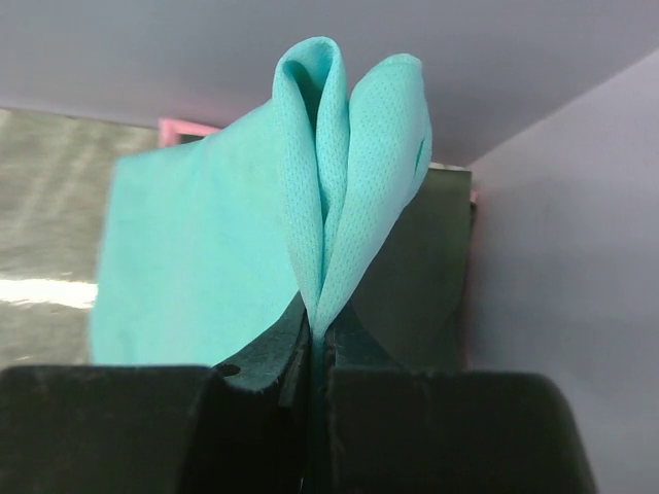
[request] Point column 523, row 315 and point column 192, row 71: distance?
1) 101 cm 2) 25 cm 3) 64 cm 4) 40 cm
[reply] 2)
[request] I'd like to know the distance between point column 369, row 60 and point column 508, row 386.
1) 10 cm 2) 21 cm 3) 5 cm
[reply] 2)
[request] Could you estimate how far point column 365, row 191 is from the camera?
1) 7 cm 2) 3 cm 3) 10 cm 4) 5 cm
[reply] 3)
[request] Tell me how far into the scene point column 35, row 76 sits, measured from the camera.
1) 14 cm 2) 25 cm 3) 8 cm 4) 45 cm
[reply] 2)
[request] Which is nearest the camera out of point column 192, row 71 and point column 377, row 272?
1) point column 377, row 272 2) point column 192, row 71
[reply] 2)
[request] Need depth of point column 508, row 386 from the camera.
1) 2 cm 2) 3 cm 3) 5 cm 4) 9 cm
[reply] 2)
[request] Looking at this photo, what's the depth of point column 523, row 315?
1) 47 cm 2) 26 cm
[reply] 2)
